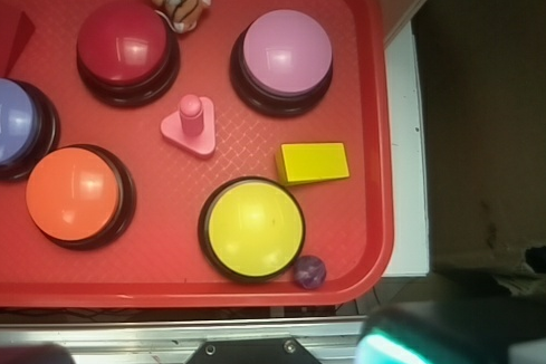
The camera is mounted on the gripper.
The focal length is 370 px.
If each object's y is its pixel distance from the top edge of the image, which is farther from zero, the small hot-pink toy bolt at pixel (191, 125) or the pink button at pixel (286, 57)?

the small hot-pink toy bolt

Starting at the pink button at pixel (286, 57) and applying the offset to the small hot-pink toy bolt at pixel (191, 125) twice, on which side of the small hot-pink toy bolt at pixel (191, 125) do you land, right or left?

left

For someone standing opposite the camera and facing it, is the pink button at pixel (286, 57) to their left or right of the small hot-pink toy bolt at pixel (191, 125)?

left

